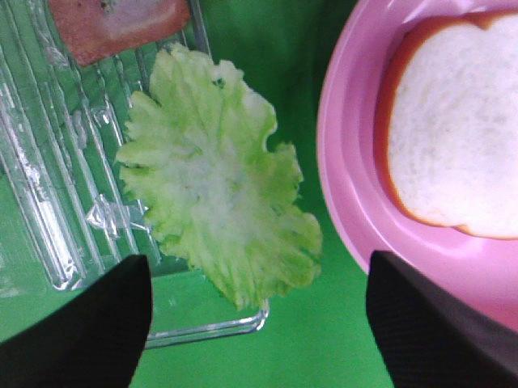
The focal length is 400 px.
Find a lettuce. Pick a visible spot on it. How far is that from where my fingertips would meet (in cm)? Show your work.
Where the fingertips would meet: at (257, 281), depth ~ 12.1 cm
Lettuce: at (220, 194), depth ~ 16.2 cm
Forward = object depth - fingertip depth = 16.2 - 12.1 = 4.1 cm
Right of the fingertips ~ -1.5 cm
Down from the fingertips ~ -2.4 cm
Total distance = sqrt(forward**2 + right**2 + down**2) = sqrt(4.1**2 + (-1.5)**2 + (-2.4)**2) = 5.0 cm
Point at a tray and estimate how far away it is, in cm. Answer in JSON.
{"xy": [69, 224], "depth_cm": 21.7}
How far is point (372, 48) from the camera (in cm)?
17.6
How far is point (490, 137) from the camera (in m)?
0.17
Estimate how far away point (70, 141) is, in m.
0.20
